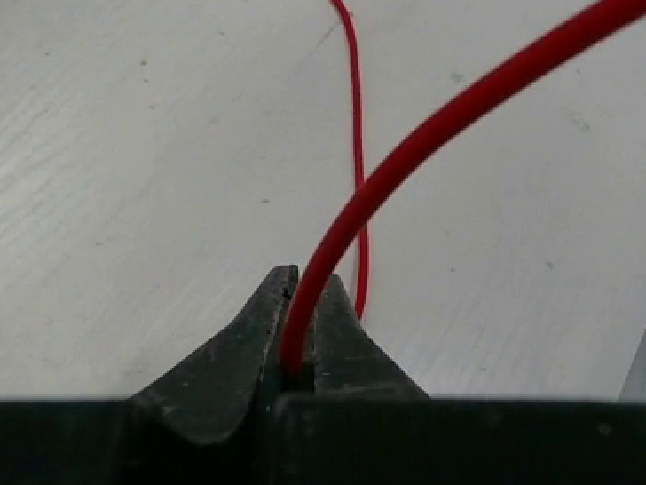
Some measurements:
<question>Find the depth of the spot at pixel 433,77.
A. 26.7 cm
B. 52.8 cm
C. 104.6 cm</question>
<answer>A</answer>
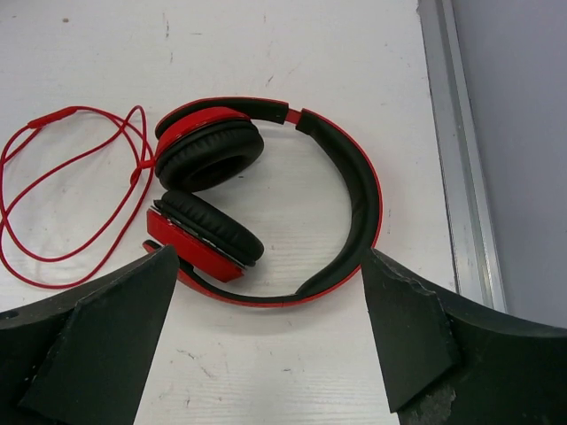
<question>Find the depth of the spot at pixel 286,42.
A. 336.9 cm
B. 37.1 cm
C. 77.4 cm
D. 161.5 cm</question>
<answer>B</answer>
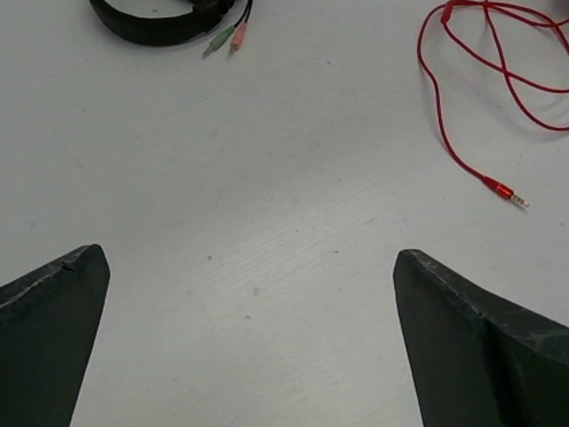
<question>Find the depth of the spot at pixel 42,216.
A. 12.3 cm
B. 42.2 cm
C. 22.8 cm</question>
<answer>B</answer>
